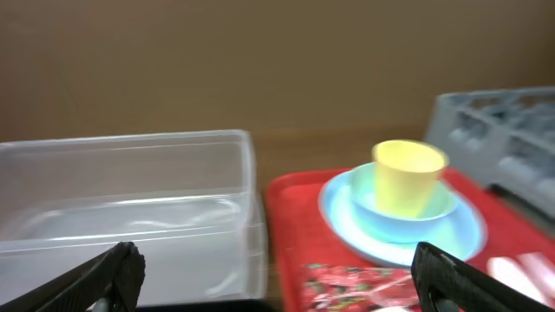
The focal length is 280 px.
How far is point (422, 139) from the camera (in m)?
0.572
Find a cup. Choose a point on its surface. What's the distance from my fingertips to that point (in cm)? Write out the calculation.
Where the fingertips would meet: at (275, 256), depth ≈ 9.5 cm
Cup: at (411, 161), depth ≈ 33.6 cm
Forward = object depth - fingertip depth = 33.6 - 9.5 = 24.1 cm
Right of the fingertips ≈ 16.0 cm
Down from the fingertips ≈ -2.8 cm
Distance = √(forward² + right² + down²) = √(24.1² + 16.0² + (-2.8)²) = 29.1 cm
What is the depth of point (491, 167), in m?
0.388
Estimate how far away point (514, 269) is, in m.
0.284
